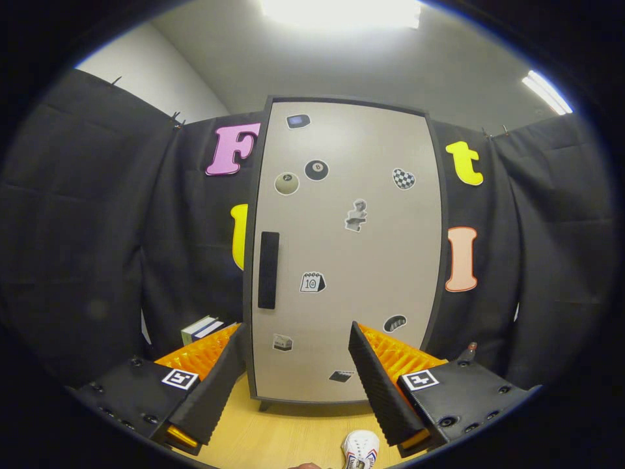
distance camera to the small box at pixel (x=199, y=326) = 20.8 inches
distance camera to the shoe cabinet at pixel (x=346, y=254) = 13.7 inches
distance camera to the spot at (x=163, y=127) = 31.8 inches
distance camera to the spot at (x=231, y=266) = 30.3 inches
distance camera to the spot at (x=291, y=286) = 13.7 inches
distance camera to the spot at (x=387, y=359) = 3.6 inches
